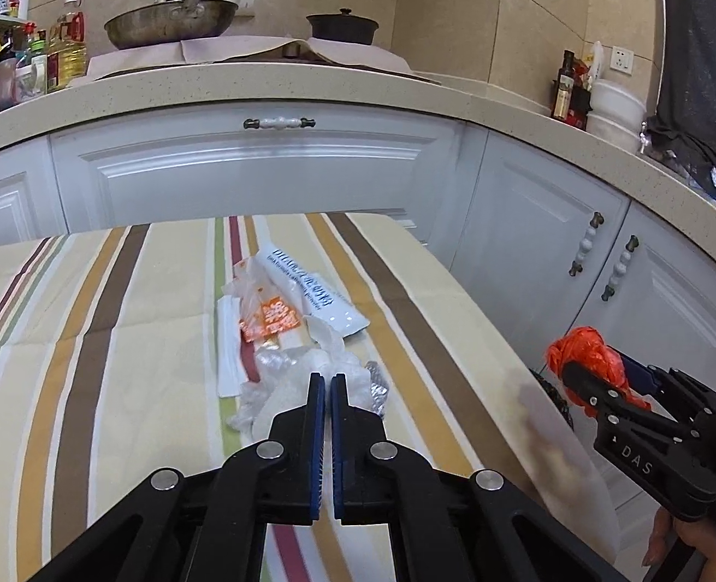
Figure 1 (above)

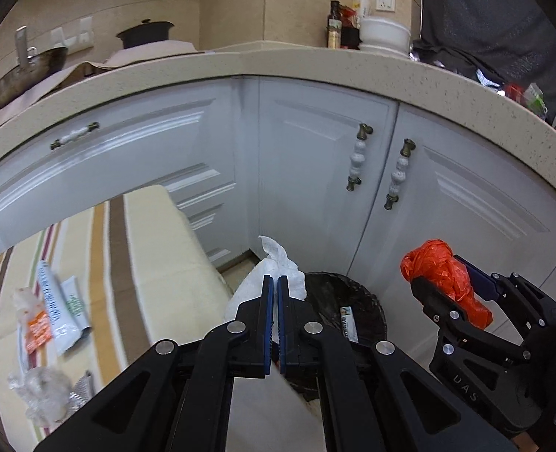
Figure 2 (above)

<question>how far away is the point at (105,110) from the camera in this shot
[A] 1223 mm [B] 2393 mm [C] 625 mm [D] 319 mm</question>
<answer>D</answer>
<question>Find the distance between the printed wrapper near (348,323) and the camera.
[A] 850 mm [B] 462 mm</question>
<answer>B</answer>
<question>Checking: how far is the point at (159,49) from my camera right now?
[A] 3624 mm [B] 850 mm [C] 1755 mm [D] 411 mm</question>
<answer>D</answer>
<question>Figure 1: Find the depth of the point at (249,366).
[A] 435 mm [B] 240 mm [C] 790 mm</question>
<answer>B</answer>
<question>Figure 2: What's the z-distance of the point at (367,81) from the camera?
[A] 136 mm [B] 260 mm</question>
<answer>B</answer>
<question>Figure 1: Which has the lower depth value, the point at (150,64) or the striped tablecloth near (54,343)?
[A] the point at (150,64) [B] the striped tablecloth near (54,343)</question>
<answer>B</answer>
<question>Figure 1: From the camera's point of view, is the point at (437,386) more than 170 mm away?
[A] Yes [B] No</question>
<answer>A</answer>
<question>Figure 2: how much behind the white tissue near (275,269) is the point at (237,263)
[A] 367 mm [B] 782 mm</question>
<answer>B</answer>
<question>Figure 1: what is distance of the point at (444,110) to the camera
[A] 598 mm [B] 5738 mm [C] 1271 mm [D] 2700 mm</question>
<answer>A</answer>
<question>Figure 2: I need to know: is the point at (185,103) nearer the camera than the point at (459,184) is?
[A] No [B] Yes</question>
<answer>A</answer>
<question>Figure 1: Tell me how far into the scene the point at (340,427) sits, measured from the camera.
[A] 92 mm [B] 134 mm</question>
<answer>A</answer>
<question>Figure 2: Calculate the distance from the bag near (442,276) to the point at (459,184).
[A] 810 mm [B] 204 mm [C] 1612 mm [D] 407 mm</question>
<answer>B</answer>
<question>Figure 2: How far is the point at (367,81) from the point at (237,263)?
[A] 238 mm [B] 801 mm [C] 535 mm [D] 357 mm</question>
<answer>B</answer>
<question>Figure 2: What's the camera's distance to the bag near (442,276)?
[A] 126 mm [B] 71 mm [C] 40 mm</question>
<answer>A</answer>
